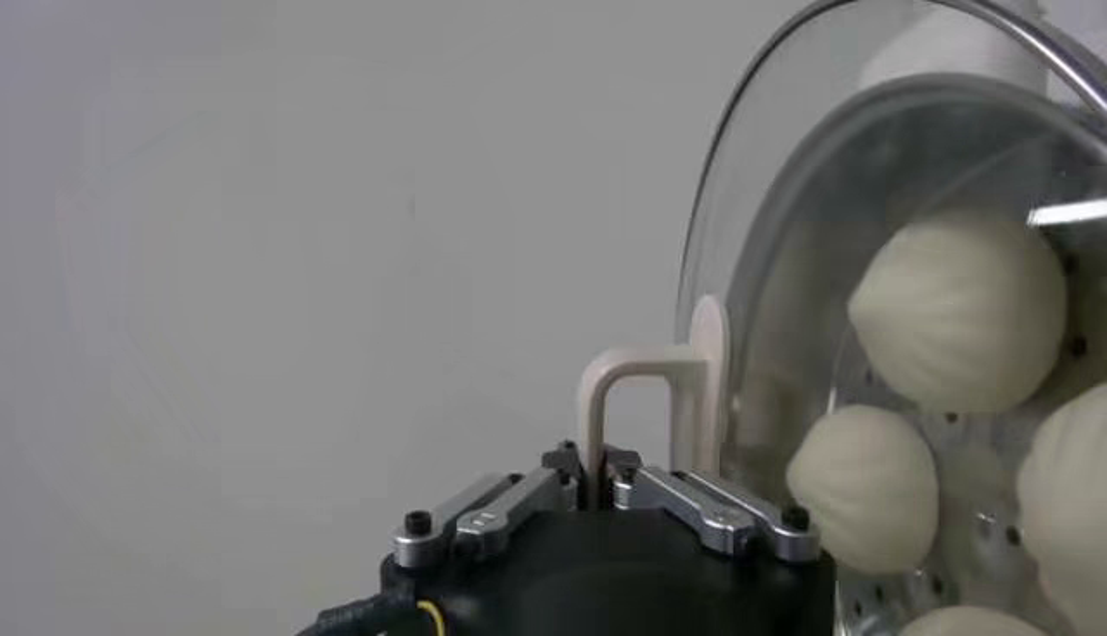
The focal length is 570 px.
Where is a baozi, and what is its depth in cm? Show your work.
Position in the image: (960, 310)
Edge pixels: (907, 397), (1023, 223)
Size in pixels = √((1023 − 907)² + (397 − 223)²) = 209 px
Actual size ≈ 7.5 cm
Distance = focal length × actual size ÷ size in pixels = 570 × 7.5 ÷ 209 = 20.5 cm
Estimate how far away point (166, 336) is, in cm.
54.1
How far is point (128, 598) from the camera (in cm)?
54.6
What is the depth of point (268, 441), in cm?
54.1
